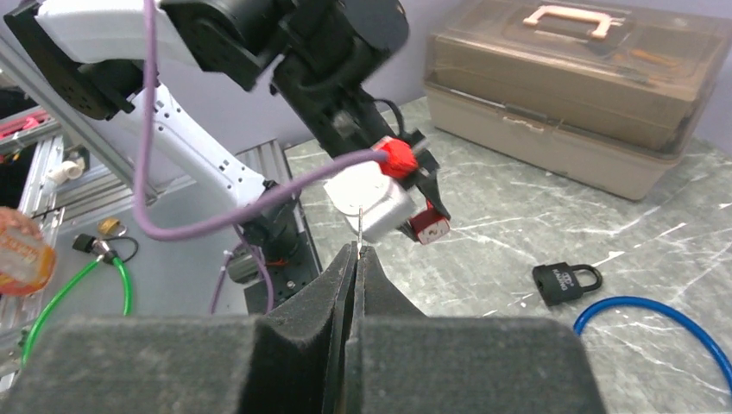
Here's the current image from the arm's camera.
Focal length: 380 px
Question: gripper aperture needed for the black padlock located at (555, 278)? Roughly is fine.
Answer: It measures about 0.05 meters.

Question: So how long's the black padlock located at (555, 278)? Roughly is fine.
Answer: It measures roughly 0.09 meters.

